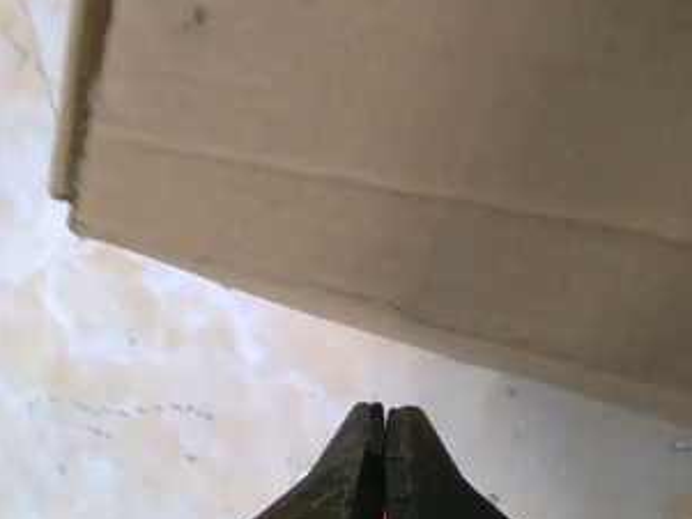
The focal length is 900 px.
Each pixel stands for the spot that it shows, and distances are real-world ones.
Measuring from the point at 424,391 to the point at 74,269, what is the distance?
0.110 meters

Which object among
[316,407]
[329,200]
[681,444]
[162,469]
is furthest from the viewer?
[162,469]

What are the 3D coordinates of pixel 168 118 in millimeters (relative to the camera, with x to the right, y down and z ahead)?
(-28, -22, 146)

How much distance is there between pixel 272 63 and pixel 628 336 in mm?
66

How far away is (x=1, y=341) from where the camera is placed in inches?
10.33

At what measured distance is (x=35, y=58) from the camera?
0.257 m

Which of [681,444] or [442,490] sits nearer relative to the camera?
[442,490]

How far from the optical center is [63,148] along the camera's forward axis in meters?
0.159

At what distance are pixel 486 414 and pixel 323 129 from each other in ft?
0.248

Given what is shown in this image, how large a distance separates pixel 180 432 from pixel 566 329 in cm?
13.7

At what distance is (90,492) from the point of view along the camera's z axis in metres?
0.241

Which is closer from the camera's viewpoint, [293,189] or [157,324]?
[293,189]

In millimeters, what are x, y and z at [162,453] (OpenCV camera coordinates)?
(-46, 49, 226)

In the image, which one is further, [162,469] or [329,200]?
[162,469]

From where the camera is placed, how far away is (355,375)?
19.5 centimetres

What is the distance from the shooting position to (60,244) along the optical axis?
24.9cm

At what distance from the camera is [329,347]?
19.9 centimetres

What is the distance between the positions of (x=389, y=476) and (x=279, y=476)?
0.097 m

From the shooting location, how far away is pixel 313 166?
0.131 metres

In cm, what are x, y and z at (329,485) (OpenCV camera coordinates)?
(-0.2, 2.7, 10.6)

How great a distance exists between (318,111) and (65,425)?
0.152m

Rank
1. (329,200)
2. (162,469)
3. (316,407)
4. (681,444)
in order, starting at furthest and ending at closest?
1. (162,469)
2. (316,407)
3. (681,444)
4. (329,200)

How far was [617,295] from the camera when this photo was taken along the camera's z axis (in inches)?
4.15
